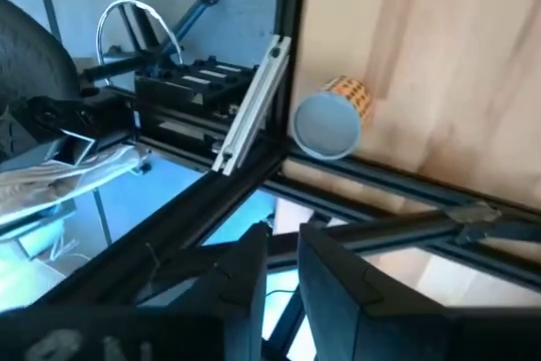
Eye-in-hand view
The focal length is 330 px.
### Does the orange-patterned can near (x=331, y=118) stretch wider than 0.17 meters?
no

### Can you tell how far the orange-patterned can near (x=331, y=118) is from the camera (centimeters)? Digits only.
29.7

